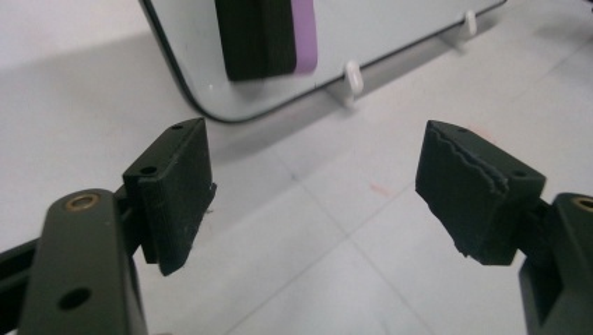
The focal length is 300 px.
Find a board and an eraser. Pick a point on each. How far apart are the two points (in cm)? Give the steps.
Board: at (378, 27), depth ≈ 22.9 cm
Eraser: at (266, 35), depth ≈ 14.1 cm
Difference in the image plane ≈ 8.8 cm
Depth difference = 22.9 - 14.1 = 8.8 cm
Total distance = √(difference in the image plane² + depth difference²) = √(8.8² + 8.8²) = 12.4 cm
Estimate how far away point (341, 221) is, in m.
0.183
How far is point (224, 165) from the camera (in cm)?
19.2
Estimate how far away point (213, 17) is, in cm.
16.0
